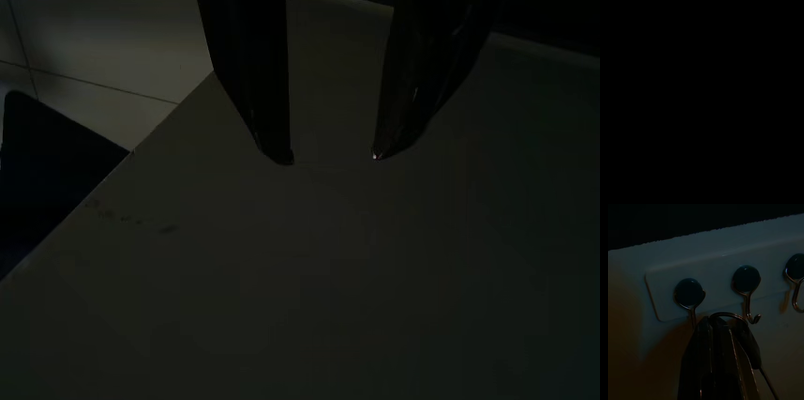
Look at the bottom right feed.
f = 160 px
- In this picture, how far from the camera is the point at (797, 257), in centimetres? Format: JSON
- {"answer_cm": 12.6}
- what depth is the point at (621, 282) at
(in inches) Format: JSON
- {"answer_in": 4.2}
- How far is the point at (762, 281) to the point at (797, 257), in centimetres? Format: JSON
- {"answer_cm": 3.1}
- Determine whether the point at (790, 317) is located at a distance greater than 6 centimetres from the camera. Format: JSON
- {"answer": true}
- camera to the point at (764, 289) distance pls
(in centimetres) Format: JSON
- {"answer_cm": 13.1}
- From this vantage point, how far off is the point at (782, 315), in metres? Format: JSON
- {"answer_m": 0.142}
